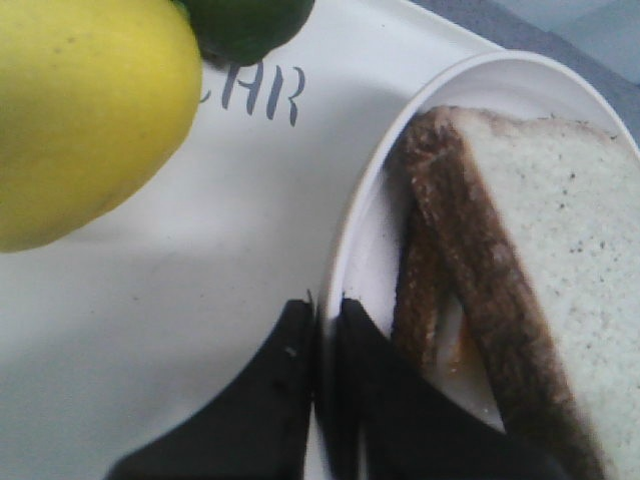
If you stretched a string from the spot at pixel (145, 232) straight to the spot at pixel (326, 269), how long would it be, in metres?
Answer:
Around 0.084 m, point to point.
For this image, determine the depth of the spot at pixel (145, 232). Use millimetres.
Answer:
Depth: 176 mm.
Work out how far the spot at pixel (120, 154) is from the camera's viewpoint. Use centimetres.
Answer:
It's 12.5 cm away.
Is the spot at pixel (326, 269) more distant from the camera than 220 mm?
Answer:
no
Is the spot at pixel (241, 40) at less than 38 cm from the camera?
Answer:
yes
